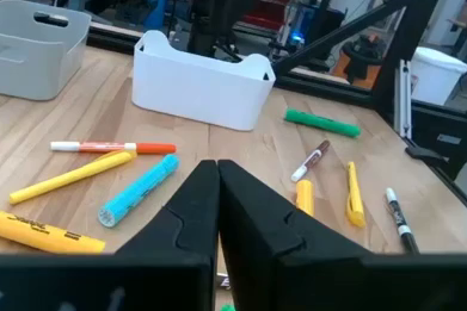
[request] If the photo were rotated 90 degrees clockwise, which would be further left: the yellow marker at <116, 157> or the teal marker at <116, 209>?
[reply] the teal marker
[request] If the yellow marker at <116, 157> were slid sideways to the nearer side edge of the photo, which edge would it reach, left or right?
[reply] left
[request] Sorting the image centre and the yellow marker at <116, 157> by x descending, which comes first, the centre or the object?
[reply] the centre
